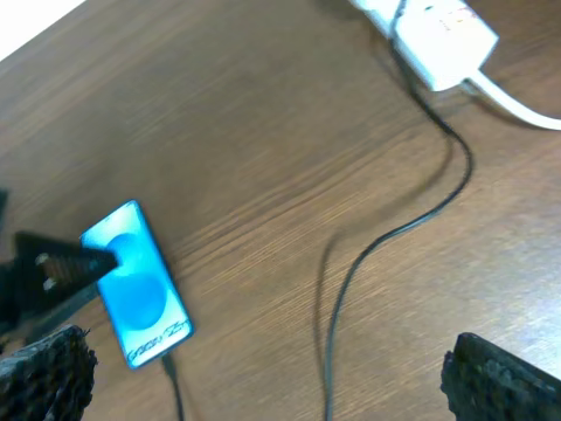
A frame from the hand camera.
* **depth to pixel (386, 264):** 0.33 m
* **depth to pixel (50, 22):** 0.52 m
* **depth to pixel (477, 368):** 0.08 m
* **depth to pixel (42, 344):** 0.08 m
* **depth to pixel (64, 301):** 0.29 m
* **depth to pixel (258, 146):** 0.40 m
